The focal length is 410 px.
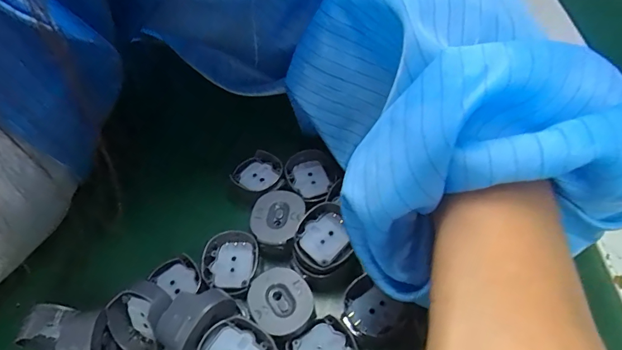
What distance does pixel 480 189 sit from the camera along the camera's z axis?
10.2 cm

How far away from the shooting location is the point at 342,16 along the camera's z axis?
0.16 m

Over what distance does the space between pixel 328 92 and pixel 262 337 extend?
10.2 centimetres

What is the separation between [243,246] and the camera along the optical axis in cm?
19.0

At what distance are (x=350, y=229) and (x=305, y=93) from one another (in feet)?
0.25

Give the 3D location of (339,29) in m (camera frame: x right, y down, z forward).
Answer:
(0.011, -0.056, 0.160)

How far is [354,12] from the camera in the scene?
15.0cm

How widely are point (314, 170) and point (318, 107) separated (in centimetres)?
4.1

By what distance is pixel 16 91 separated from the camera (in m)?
0.14

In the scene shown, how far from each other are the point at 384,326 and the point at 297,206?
65mm

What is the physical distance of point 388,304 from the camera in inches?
6.57

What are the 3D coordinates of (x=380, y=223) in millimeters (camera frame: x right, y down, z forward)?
(18, 13, 107)

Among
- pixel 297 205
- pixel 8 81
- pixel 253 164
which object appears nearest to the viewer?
pixel 8 81

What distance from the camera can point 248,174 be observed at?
0.21 meters

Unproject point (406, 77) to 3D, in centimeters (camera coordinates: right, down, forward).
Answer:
(2.8, -2.9, 12.3)

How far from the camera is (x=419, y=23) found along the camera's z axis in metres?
0.12

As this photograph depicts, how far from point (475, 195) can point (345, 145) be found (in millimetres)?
91

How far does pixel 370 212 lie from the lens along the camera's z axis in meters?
0.11

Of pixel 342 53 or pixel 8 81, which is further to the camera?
pixel 342 53

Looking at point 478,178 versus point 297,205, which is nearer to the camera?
point 478,178

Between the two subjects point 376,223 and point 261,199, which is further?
point 261,199

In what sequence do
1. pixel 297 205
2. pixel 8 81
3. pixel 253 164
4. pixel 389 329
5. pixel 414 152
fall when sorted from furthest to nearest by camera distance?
1. pixel 253 164
2. pixel 297 205
3. pixel 389 329
4. pixel 8 81
5. pixel 414 152
